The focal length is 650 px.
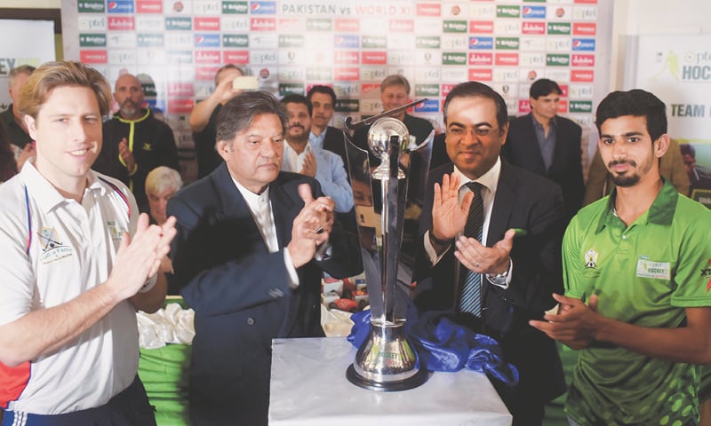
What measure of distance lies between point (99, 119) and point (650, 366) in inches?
60.9

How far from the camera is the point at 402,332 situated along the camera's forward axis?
144 cm

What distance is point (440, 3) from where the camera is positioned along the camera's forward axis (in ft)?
16.8

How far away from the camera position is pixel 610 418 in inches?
70.4

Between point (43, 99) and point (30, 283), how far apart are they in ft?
1.37

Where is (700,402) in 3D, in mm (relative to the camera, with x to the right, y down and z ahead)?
(1217, 669, 2303)

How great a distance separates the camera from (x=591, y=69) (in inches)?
208

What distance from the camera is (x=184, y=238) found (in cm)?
185

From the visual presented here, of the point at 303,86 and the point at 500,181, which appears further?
the point at 303,86

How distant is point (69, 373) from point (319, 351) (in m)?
0.57

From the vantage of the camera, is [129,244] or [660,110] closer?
[129,244]

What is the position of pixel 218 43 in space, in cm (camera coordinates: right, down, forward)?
(-106, -132, 507)

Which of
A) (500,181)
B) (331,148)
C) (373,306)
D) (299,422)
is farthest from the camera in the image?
(331,148)

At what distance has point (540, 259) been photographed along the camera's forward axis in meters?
1.99

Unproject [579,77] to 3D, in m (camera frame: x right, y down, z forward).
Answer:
(1.81, -1.09, 5.28)

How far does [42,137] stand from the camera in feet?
4.87

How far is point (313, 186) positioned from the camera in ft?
6.96

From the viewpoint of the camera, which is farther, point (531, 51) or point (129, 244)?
point (531, 51)

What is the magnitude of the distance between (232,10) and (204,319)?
3675mm

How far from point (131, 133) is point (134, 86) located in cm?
37

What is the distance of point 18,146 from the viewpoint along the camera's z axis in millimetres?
4520

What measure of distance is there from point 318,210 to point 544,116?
12.0 ft

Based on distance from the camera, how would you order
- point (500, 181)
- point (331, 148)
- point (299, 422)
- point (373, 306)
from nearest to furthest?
point (299, 422) → point (373, 306) → point (500, 181) → point (331, 148)
